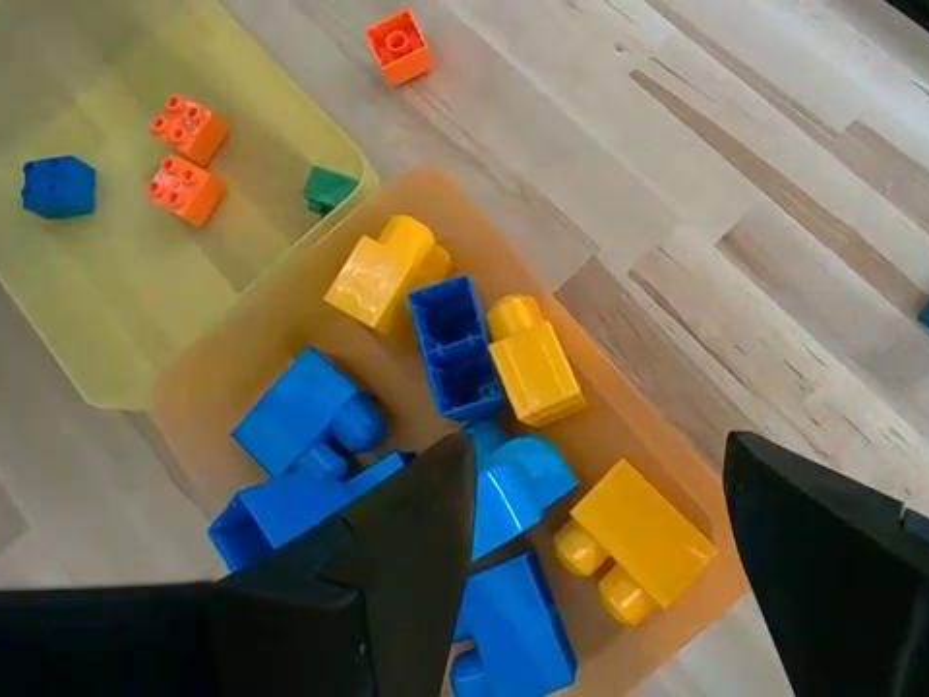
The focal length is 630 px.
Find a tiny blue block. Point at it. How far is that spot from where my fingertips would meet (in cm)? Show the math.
Where the fingertips would meet: pixel (610, 457), depth: about 10.9 cm
Tiny blue block: pixel (60, 181), depth: about 39.0 cm
Ahead = object depth - fingertip depth = 39.0 - 10.9 = 28.1 cm
Right of the fingertips: about -31.7 cm
Down from the fingertips: about -12.4 cm
Distance = sqrt(ahead^2 + right^2 + down^2) = sqrt(28.1^2 + (-31.7)^2 + (-12.4)^2) = 44.1 cm
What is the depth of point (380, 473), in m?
0.319
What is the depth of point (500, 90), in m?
0.394
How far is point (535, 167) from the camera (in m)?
0.381
